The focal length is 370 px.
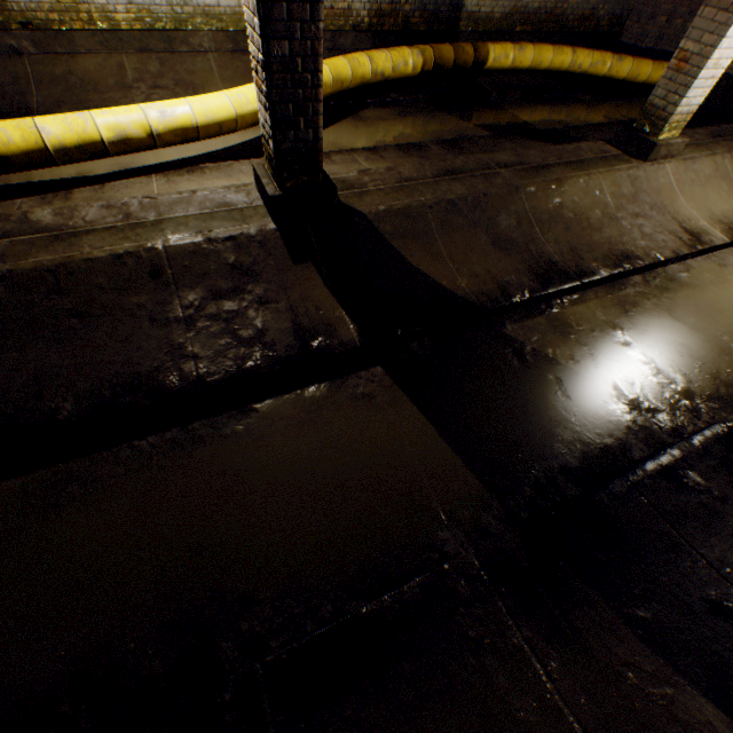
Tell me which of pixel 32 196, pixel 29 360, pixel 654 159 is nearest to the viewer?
pixel 29 360

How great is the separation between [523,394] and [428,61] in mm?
6559

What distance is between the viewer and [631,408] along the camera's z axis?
3.04 m

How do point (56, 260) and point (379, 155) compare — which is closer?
point (56, 260)

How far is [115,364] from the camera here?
2.67 metres

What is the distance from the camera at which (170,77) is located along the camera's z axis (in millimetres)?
5727

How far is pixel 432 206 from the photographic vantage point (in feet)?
12.4

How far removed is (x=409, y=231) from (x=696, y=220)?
4.02 meters

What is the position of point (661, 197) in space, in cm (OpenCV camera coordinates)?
(385, -221, 479)

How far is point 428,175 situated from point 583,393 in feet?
9.28

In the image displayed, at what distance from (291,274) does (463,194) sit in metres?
2.12

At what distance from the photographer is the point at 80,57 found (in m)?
5.41

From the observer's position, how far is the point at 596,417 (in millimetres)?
2955

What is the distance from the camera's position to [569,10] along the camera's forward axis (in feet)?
26.2

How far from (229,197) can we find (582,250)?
3.78m

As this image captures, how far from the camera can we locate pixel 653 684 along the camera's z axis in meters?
1.75

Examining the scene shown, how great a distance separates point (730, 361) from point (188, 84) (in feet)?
26.2

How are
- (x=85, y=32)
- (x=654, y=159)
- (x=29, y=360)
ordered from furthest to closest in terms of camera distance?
1. (x=85, y=32)
2. (x=654, y=159)
3. (x=29, y=360)

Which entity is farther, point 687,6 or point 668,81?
point 687,6

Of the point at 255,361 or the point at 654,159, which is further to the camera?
the point at 654,159

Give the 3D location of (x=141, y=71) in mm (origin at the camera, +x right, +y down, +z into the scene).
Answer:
(-3457, -4530, 5629)

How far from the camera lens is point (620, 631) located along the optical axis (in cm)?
193

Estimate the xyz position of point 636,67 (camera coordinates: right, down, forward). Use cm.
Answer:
(570, -633, 775)
